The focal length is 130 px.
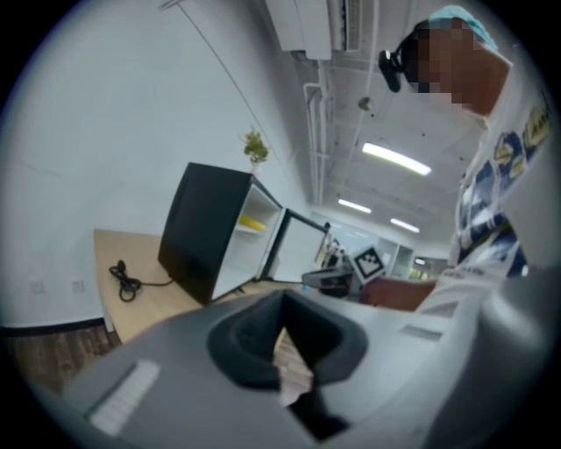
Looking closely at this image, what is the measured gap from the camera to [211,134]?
2.943 ft

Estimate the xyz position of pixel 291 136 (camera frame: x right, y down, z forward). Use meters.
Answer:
(0.191, -1.677, 2.259)

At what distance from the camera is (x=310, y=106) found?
4.852 feet

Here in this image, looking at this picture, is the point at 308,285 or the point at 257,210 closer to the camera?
the point at 308,285

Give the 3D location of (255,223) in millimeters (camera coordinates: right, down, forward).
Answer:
(-137, -4, 689)

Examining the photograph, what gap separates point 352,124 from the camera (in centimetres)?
219.2

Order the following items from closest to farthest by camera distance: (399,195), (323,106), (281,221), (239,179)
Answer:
(239,179) → (281,221) → (323,106) → (399,195)

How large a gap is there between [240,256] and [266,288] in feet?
0.798

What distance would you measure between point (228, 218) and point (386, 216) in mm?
6140

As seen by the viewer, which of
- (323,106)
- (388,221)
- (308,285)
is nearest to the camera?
(308,285)

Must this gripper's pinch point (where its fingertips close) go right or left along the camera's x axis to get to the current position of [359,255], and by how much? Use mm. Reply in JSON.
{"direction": "right", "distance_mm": 155}

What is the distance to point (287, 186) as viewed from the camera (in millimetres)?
2876

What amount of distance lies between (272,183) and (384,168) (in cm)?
327.9

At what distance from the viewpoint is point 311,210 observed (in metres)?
5.332

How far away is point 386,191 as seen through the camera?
3.926 m

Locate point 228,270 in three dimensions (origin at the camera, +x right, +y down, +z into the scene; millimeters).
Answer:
(-277, 244, 644)

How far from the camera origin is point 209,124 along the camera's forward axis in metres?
0.841

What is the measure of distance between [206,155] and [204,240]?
2.957ft

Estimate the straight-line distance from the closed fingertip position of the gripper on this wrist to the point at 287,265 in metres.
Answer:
0.711

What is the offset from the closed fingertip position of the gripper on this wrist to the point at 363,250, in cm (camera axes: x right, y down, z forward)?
(16.4, 0.2, 14.0)

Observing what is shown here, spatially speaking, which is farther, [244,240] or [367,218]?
[367,218]

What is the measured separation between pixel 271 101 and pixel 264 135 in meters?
0.499

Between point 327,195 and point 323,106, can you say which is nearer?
point 323,106

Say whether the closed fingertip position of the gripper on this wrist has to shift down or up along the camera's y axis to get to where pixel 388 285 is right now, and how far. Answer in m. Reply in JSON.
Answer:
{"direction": "down", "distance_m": 0.082}

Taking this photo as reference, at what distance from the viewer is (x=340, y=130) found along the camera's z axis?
2.669 m

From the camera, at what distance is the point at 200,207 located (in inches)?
16.23

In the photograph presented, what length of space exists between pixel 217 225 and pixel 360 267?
15.60 inches
